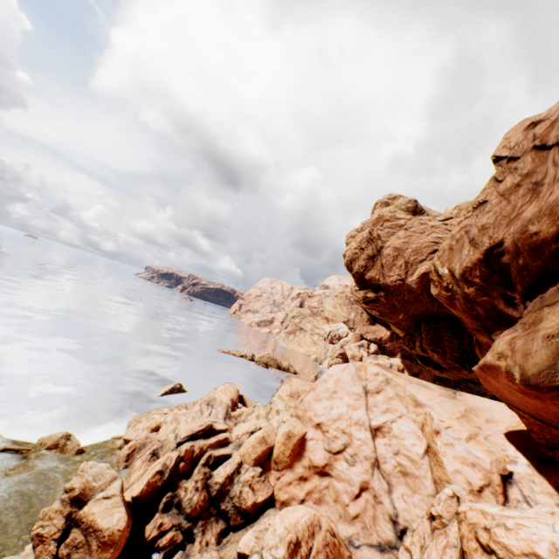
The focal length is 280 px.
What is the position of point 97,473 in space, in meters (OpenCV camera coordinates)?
(-7.52, 8.02, 11.54)

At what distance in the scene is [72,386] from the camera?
81.7ft

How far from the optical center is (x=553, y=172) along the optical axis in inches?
366

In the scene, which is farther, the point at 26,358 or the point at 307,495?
the point at 26,358

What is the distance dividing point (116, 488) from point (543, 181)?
788 inches

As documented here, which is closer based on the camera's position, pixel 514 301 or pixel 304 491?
pixel 514 301

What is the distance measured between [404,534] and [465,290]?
392 inches

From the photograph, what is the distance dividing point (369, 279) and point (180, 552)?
39684 mm

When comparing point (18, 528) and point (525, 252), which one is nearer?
point (525, 252)

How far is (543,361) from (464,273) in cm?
493

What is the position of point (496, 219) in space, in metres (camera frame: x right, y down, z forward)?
(8.35, -2.30, 10.75)

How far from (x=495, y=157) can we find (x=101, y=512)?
911 inches

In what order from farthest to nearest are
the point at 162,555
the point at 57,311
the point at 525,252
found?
1. the point at 57,311
2. the point at 162,555
3. the point at 525,252

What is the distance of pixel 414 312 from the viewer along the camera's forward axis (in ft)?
141

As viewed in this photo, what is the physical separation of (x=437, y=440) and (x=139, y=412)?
75.8 feet

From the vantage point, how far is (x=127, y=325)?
53.8 meters

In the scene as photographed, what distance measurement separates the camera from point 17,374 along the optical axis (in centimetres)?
2388

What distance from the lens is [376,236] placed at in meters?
44.4

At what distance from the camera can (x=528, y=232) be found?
8633mm

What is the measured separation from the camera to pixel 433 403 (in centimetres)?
1218

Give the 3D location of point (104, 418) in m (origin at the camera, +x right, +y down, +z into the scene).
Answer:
(-13.57, 10.79, 21.66)

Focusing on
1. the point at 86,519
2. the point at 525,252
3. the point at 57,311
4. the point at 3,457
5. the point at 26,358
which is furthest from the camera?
the point at 57,311

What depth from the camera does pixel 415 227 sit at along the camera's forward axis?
4191cm
